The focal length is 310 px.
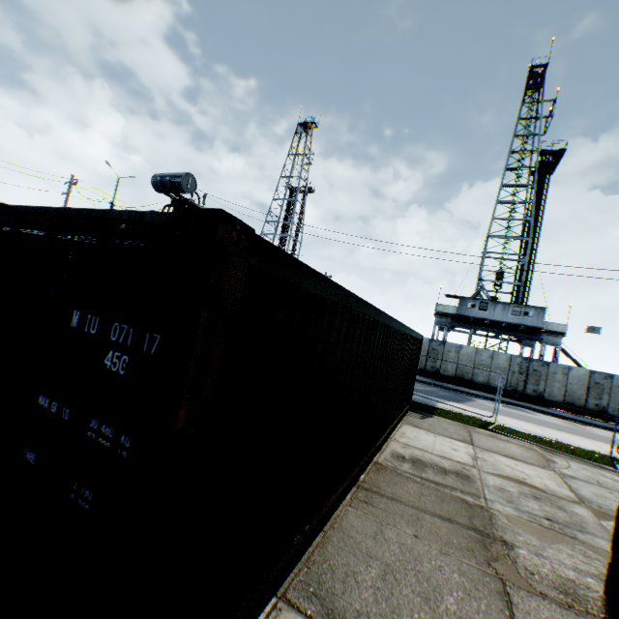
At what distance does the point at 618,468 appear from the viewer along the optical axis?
9727mm

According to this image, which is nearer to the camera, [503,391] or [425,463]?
[425,463]

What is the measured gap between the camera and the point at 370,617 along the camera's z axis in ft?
9.45

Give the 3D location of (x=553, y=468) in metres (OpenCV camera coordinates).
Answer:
(6.78, 4.42, 8.59)

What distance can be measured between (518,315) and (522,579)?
29069mm

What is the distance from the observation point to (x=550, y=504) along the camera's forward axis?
6.20 metres

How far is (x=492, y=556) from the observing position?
13.6 ft

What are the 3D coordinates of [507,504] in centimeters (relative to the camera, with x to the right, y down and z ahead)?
(371, 365, 580)

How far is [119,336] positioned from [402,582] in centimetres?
388

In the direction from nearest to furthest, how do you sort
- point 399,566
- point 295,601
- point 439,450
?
point 295,601 < point 399,566 < point 439,450

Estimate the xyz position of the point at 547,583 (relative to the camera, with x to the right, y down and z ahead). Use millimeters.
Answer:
(2965, 3411, 3850)

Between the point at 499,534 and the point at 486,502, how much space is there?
1.03 m

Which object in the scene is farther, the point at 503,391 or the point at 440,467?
the point at 503,391

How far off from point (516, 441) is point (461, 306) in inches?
823

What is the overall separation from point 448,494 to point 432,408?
875 cm

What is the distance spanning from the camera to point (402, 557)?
149 inches

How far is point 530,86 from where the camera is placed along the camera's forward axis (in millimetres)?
36500

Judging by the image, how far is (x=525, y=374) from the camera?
24062mm

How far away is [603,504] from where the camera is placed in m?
6.77

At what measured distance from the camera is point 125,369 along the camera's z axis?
5.59 feet

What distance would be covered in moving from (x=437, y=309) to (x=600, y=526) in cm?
2630

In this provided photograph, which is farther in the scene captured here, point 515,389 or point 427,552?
point 515,389

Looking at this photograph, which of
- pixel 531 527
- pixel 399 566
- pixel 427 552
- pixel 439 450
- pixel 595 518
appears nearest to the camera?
pixel 399 566
